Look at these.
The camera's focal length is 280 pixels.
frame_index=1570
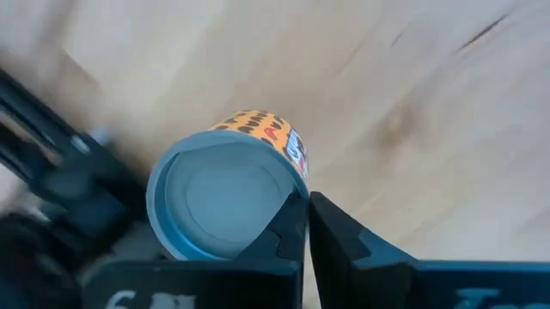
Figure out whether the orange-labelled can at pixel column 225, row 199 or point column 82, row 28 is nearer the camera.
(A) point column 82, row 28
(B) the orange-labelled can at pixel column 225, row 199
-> B
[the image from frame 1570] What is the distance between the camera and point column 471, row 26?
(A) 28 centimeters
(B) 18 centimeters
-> B
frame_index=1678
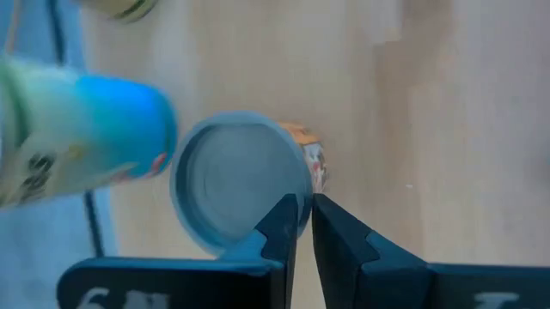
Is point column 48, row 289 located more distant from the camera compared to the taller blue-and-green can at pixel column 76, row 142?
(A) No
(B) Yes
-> B
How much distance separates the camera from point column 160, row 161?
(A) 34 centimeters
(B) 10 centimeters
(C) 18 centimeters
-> C
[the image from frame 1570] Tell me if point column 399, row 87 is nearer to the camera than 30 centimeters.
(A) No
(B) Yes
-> B
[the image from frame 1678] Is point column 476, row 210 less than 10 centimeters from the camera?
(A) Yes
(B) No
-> B
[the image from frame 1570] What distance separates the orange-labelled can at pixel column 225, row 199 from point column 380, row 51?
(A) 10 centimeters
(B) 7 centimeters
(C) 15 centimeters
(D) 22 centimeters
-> C
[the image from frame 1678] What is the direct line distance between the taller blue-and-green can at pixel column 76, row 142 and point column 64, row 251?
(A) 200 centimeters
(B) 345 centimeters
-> A
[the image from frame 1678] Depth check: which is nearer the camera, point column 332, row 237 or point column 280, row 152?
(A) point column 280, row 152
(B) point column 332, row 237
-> B
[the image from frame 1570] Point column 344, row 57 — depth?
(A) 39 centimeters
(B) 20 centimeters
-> B
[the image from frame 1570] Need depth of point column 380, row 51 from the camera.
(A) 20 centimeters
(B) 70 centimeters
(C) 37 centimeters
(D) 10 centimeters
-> A
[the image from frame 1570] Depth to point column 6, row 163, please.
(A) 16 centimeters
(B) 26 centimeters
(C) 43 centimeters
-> B
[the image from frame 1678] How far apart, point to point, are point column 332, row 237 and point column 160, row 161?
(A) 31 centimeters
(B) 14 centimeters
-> B
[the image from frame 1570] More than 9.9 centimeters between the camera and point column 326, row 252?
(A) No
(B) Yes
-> A
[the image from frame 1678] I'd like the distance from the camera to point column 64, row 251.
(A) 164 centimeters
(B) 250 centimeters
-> A
